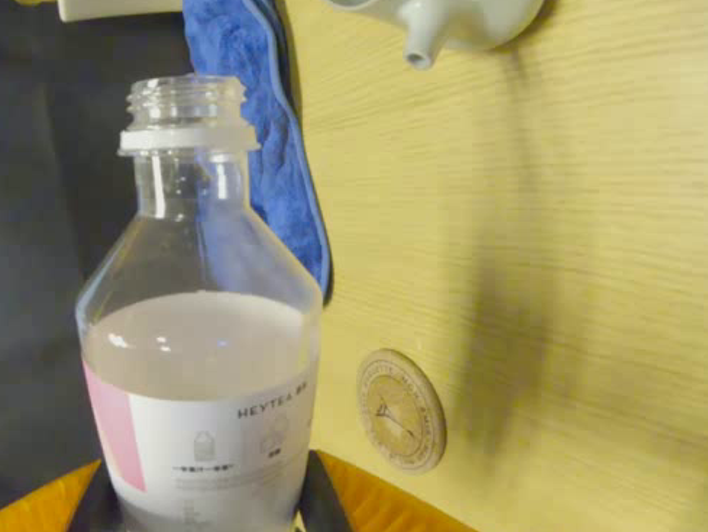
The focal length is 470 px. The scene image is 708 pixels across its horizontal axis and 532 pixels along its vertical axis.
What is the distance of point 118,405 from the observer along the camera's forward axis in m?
0.087

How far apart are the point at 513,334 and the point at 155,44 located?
0.557m

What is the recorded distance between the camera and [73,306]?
47.1 cm

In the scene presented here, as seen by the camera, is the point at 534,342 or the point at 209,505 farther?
the point at 534,342

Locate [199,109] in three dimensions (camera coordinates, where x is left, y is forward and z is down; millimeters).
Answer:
(31, 90, -38)

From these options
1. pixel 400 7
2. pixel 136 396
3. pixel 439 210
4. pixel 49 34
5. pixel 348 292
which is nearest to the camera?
pixel 136 396

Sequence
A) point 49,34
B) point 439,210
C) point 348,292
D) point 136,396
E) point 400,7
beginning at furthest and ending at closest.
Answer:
point 49,34 > point 348,292 > point 439,210 > point 400,7 > point 136,396

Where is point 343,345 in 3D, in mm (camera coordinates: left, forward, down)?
(6, 363, 71)

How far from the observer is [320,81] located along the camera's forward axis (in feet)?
0.994

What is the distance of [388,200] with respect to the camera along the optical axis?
0.284 meters

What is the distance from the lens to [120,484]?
0.097 m

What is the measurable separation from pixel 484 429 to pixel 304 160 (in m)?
0.248

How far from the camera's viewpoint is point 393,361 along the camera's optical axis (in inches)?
12.08

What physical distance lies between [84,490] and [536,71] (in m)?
0.237

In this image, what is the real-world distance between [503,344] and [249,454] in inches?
6.68

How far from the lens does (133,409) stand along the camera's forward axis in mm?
85

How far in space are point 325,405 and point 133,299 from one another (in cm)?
35.9

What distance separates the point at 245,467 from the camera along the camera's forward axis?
96 mm

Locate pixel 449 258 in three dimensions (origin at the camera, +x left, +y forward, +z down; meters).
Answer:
(-0.054, 0.253, -0.004)

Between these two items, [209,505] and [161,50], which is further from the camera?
[161,50]

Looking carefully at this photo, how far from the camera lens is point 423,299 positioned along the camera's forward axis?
0.277m

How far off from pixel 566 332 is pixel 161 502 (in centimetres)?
17.9

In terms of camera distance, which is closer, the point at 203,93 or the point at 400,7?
the point at 203,93
